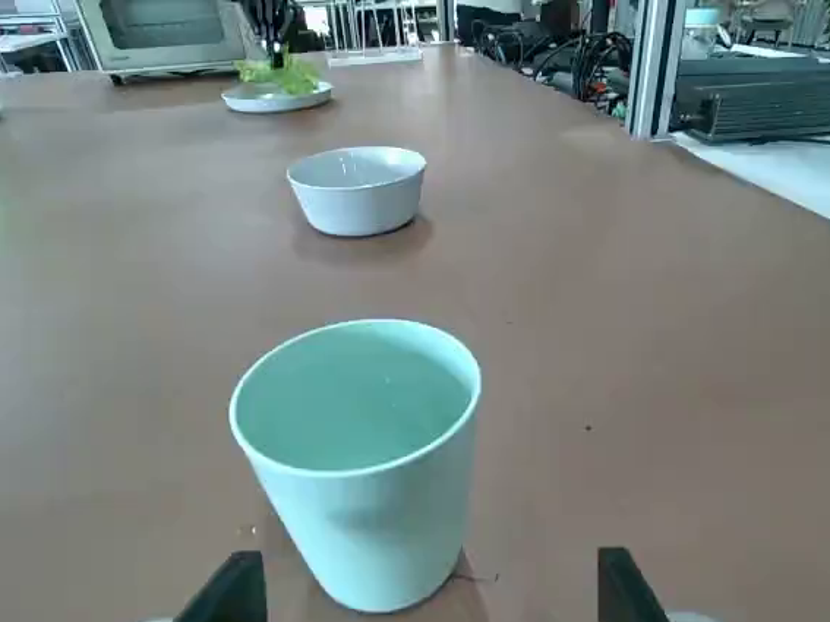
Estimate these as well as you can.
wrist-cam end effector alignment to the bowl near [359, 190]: left by 8 centimetres, up by 15 centimetres
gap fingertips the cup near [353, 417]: 8 centimetres
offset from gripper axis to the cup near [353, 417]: left by 4 centimetres, up by 2 centimetres
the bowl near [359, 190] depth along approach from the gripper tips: 30 centimetres
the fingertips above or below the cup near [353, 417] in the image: below
